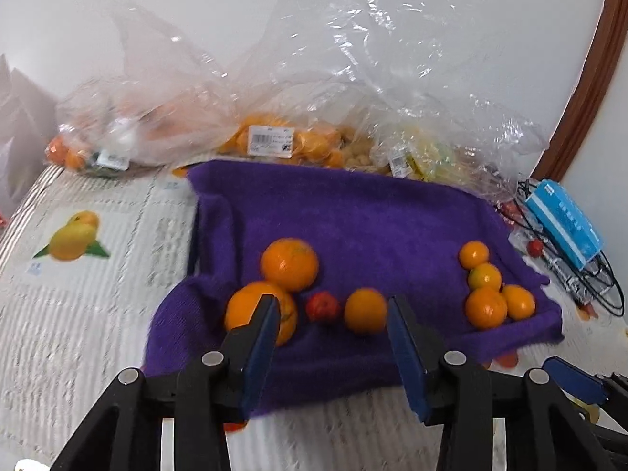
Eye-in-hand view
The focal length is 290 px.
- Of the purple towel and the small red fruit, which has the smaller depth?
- The small red fruit.
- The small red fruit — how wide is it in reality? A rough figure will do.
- Approx. 25 millimetres.
